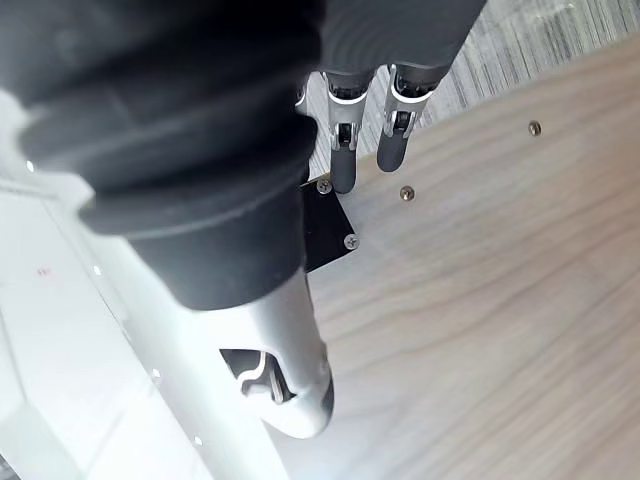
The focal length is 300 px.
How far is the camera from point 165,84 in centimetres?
3.8

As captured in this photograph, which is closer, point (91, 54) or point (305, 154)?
point (91, 54)

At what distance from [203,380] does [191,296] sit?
0.451 feet

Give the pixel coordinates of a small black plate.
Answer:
[325, 235]

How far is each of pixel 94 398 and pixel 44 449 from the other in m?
0.050

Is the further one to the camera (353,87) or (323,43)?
(353,87)

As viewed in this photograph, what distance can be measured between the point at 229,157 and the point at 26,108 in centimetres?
2.8

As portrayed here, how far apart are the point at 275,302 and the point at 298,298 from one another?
0.022 m

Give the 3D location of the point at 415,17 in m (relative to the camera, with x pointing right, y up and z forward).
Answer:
(0.023, 0.051, 0.066)

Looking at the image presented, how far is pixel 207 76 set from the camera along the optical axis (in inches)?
1.52

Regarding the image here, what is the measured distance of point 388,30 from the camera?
2.63 inches

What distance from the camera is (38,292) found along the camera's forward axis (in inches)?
7.30

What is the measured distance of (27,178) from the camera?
0.610 ft

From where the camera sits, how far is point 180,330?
0.178 meters

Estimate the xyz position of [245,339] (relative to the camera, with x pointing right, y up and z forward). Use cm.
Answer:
(-1.5, -2.1, 7.3)

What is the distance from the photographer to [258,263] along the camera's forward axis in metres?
0.060

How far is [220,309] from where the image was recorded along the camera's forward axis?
0.065 meters
